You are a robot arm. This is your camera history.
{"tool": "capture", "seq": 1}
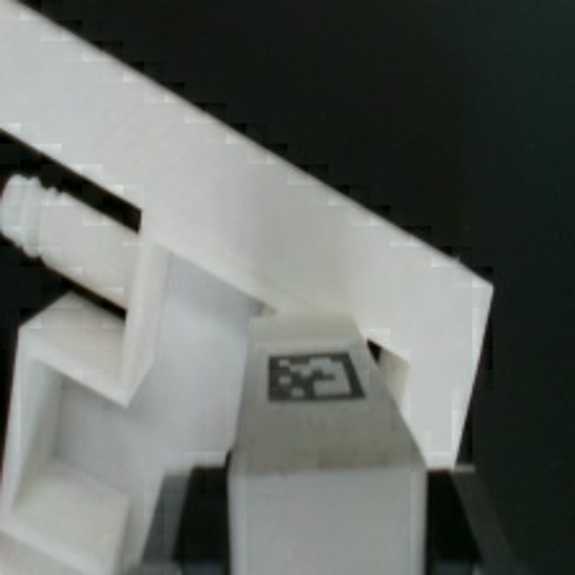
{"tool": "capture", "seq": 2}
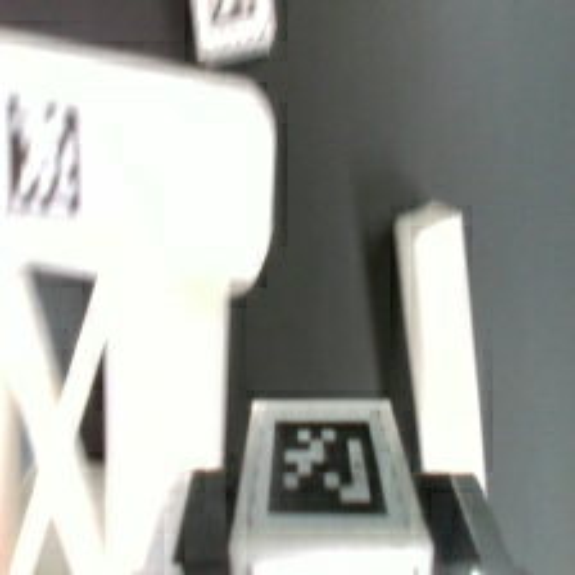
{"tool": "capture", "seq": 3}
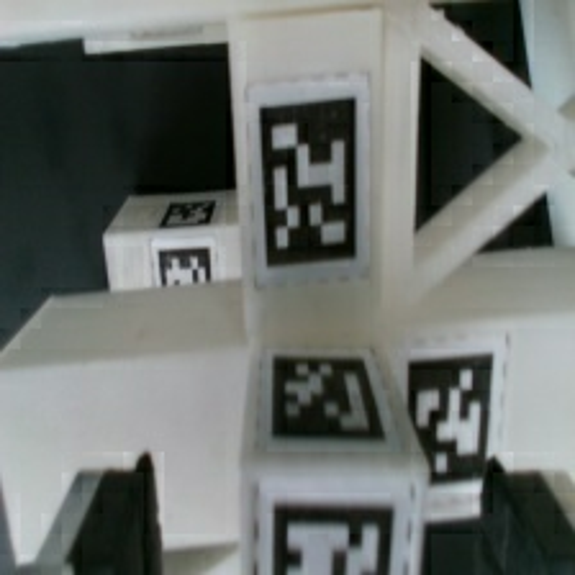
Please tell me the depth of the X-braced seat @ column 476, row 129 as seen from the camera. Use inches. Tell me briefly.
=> About 7.2 in.
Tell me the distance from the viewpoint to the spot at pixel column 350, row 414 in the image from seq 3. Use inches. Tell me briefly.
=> Around 2.9 in.
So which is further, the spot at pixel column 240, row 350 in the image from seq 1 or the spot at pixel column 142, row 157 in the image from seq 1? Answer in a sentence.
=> The spot at pixel column 240, row 350 in the image from seq 1, it's more distant.
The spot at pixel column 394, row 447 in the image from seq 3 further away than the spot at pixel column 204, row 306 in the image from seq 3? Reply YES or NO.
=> NO.
